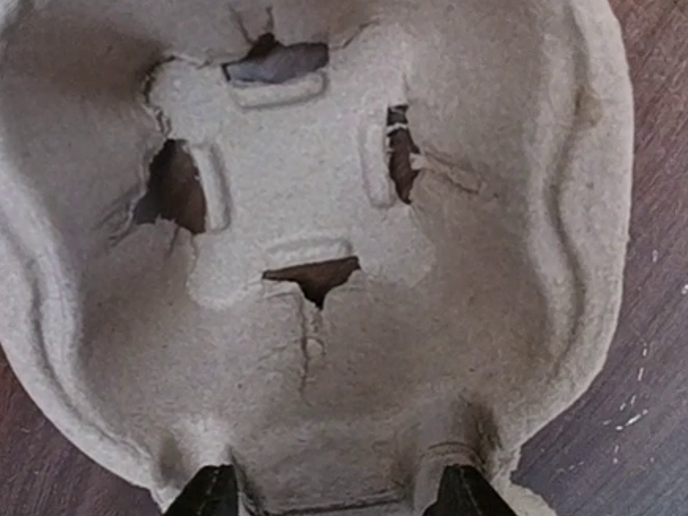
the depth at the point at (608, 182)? approx. 0.066 m
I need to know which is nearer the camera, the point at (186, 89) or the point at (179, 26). the point at (179, 26)
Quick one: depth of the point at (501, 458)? approx. 0.088 m
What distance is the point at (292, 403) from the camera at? approx. 0.095 m
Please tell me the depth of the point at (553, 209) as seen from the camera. approx. 0.072 m
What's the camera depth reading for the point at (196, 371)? approx. 0.099 m
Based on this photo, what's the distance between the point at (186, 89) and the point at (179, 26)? approx. 0.022 m
